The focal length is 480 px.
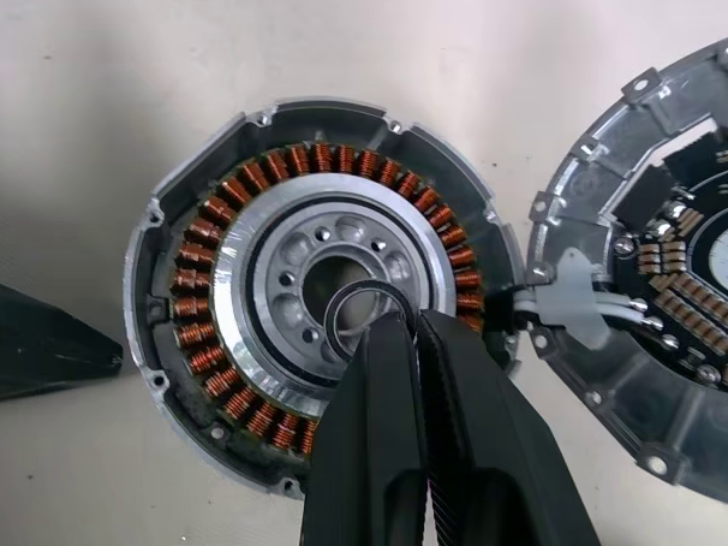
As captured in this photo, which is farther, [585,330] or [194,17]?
[194,17]

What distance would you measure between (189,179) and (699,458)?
0.120 metres

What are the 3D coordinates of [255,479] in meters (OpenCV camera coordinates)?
(-0.022, 0.042, 0.097)

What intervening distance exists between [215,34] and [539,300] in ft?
0.405

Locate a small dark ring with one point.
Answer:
(358, 310)

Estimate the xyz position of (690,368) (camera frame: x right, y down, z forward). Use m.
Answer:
(0.070, 0.021, 0.103)

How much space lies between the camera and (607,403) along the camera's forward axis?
0.344 feet

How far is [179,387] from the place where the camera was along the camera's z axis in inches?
3.94

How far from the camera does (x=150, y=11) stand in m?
0.140

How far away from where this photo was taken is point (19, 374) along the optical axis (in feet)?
0.307

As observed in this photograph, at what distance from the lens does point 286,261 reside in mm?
108

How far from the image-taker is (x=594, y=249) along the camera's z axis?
0.378 feet

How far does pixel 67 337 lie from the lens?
104 millimetres

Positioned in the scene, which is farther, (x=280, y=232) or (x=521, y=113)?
(x=521, y=113)

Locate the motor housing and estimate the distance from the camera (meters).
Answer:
(320, 298), 0.109 meters

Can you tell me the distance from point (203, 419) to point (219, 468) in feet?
0.035

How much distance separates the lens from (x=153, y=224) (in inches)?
4.02

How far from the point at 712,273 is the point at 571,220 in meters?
0.032
